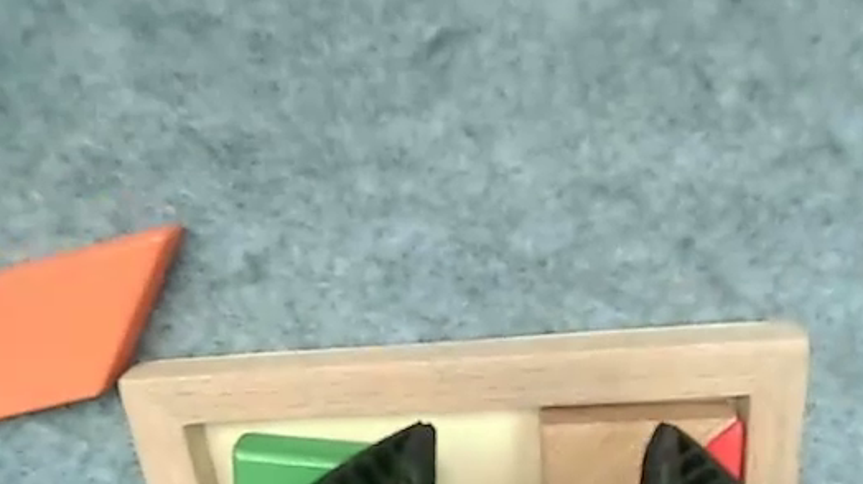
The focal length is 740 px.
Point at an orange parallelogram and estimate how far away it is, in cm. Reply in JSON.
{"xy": [38, 335], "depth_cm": 13.1}
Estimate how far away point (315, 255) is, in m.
0.132
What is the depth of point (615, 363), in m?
0.128
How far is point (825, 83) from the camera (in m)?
0.118
